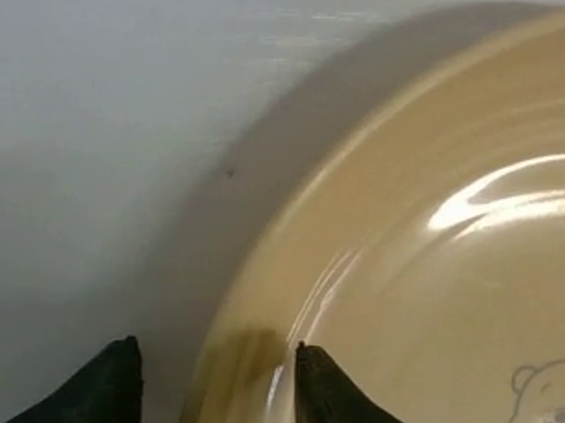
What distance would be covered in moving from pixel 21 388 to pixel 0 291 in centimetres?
2.1

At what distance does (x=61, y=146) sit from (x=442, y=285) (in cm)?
8.1

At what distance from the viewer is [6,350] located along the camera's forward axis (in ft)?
0.461

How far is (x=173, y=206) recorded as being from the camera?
0.479ft

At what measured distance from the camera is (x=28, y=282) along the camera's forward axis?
14.0 cm

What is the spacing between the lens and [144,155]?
0.470ft

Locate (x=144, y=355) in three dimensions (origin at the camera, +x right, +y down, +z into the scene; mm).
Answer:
(-29, 30, 148)

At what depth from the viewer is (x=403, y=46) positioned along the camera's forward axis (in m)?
0.155

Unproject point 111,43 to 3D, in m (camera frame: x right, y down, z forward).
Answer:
(-0.033, -0.032, 0.139)

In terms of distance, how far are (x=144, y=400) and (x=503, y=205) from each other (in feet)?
0.279

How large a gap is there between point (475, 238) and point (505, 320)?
20 mm

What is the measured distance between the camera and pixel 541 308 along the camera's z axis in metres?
0.156

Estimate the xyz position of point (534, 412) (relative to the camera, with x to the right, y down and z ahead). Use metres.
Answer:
(0.056, 0.045, 0.159)

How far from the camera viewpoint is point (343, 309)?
14.6 cm

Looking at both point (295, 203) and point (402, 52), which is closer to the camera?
point (295, 203)

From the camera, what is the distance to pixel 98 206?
142mm

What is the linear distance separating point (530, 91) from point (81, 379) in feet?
0.325

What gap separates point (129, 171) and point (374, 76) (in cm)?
5.4

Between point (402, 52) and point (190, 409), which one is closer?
point (190, 409)

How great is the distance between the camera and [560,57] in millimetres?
140
